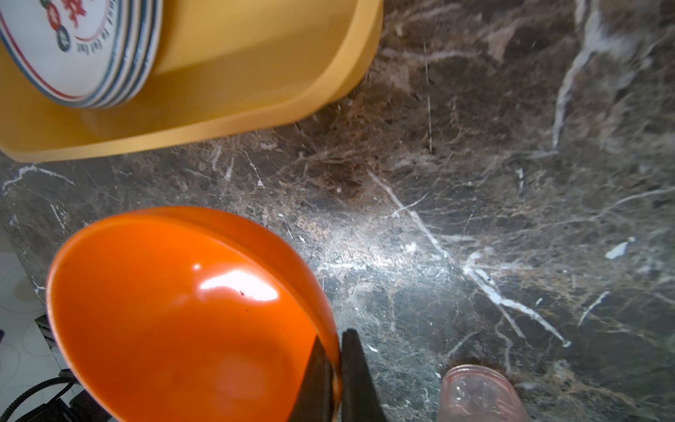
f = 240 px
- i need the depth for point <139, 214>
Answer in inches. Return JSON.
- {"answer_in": 3.0}
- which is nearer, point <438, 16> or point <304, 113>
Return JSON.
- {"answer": "point <304, 113>"}
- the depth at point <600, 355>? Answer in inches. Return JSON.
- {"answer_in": 6.1}
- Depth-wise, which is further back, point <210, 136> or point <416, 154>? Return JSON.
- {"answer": "point <416, 154>"}
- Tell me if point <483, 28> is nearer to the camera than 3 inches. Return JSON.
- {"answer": false}
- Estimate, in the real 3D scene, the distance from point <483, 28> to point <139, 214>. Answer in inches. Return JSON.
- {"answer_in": 7.0}
